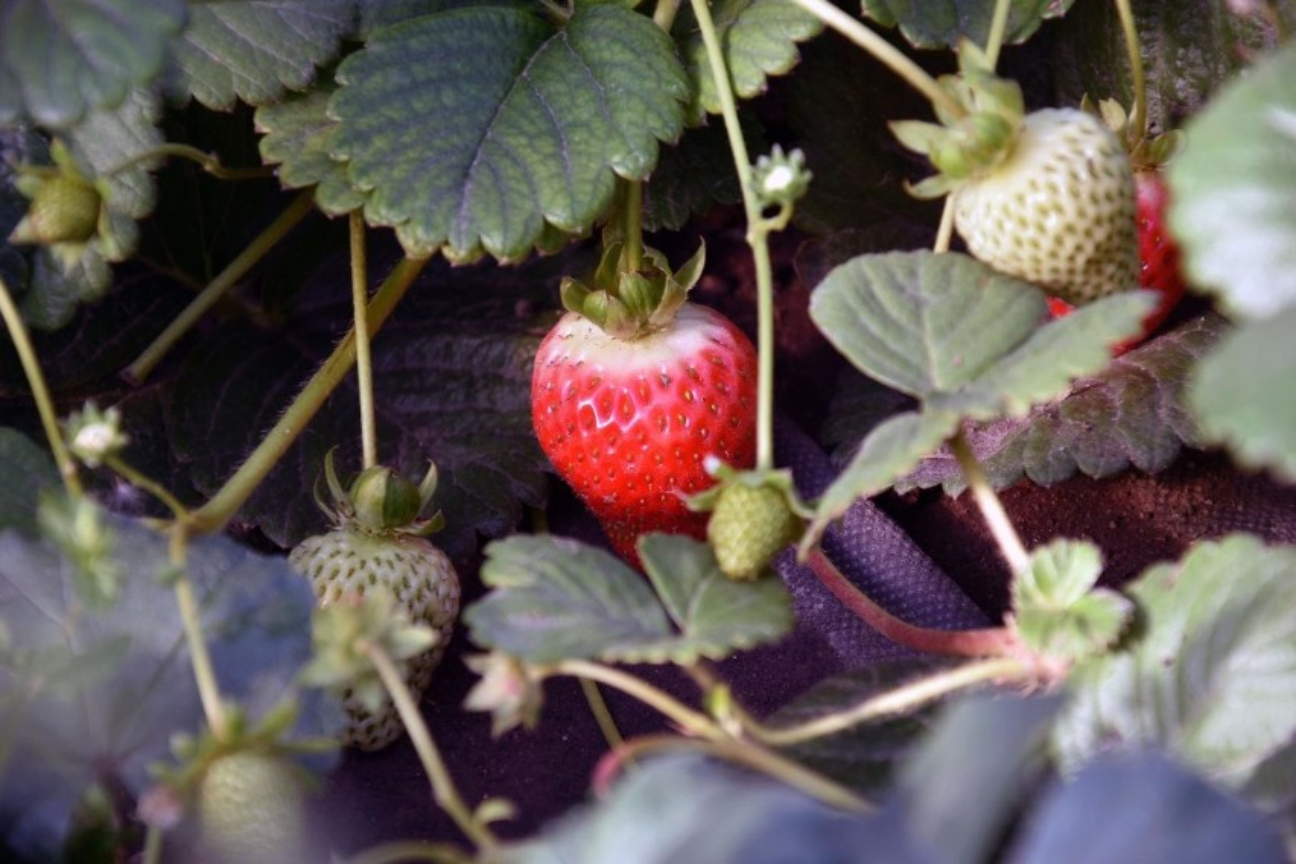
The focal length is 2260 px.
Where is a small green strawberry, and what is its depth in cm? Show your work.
Position in the image: (384, 566)
Opposite edges: (374, 469), (399, 736)
Apparent size = sqrt((399 - 374)**2 + (736 - 469)**2) = 268 px
Real size ~ 4.1 cm
Distance = focal length * real size / apparent size = 2260 * 4.1 / 268 = 34.6 cm
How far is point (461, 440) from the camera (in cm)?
40.2
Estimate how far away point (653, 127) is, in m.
0.343
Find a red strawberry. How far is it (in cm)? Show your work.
Position in the image: (644, 402)
Opposite edges: (635, 563), (650, 250)
Apparent size = sqrt((650 - 635)**2 + (563 - 250)**2) = 313 px
Real size ~ 5.0 cm
Distance = focal length * real size / apparent size = 2260 * 5.0 / 313 = 36.1 cm
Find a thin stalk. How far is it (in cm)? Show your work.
Position in the image: (898, 700)
Opposite edges: (758, 740), (1029, 663)
Apparent size = sqrt((1029 - 758)**2 + (740 - 663)**2) = 282 px
Real size ~ 3.5 cm
Distance = focal length * real size / apparent size = 2260 * 3.5 / 282 = 28.0 cm
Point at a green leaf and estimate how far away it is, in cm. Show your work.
Position in the image: (1085, 422)
Opposite edges: (896, 486), (1252, 367)
Apparent size = sqrt((1252 - 896)**2 + (486 - 367)**2) = 375 px
Real size ~ 6.1 cm
Distance = focal length * real size / apparent size = 2260 * 6.1 / 375 = 36.8 cm
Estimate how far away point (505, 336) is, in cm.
40.9
